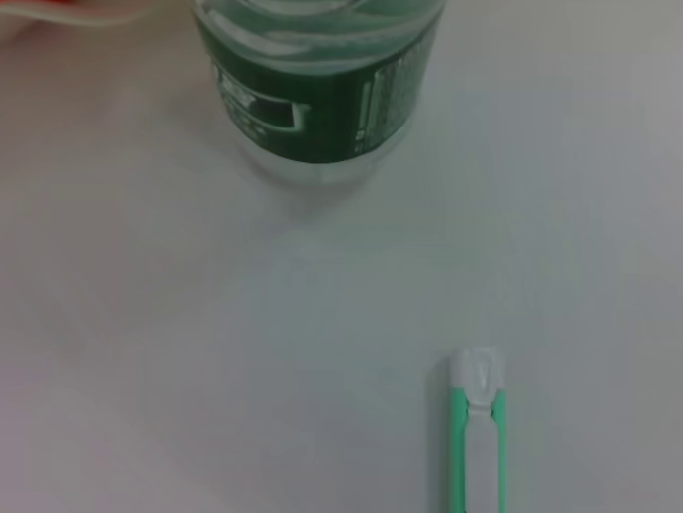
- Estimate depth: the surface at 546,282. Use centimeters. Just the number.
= 21.8
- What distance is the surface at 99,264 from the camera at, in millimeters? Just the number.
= 217
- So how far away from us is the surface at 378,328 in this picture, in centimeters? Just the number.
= 21.4
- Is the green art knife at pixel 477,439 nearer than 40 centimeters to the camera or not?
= Yes
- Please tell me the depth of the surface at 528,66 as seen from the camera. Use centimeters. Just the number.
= 23.3
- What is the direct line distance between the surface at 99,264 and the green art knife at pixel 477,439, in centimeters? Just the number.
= 12.5
